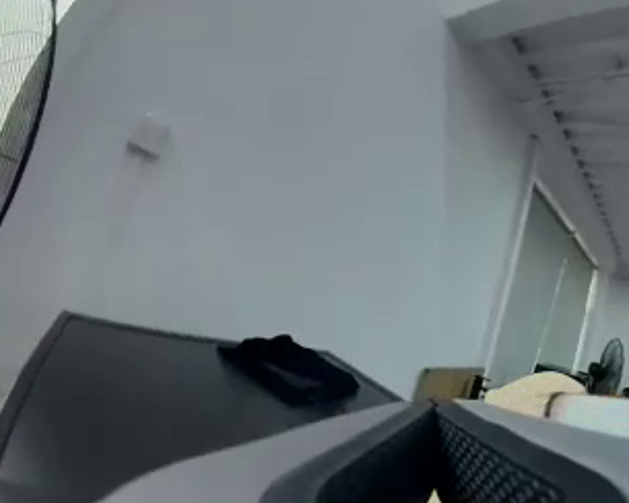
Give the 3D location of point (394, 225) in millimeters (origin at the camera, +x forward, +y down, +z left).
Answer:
(1253, -107, -322)

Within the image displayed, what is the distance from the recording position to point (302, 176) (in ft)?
3.42

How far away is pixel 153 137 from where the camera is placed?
83.4 cm

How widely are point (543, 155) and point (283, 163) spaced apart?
2.02 m

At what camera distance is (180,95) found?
2.761 feet

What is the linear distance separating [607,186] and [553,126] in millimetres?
1016

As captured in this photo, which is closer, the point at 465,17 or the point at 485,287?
the point at 465,17

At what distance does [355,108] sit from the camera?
108.9 cm

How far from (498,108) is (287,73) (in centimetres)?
127.8

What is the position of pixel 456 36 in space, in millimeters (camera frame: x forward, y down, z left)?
(1263, -1100, -629)

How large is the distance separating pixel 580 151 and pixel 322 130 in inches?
89.56

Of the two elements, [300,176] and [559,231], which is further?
[559,231]

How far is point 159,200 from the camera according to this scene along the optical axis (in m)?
0.87

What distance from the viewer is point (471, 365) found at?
66.26 inches

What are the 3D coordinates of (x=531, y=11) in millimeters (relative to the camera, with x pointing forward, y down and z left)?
(915, -1069, -831)

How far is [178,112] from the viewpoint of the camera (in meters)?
0.85

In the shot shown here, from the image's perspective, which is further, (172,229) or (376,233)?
(376,233)

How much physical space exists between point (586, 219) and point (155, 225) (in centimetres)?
347.0

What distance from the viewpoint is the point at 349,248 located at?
1.17 m

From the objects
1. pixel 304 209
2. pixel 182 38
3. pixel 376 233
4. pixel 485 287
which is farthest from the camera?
pixel 485 287

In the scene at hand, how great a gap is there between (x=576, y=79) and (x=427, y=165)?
1225mm

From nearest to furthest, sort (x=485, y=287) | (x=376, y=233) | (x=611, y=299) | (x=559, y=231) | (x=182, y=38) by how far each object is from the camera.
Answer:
(x=182, y=38) < (x=376, y=233) < (x=485, y=287) < (x=559, y=231) < (x=611, y=299)

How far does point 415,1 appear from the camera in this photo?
1.12m
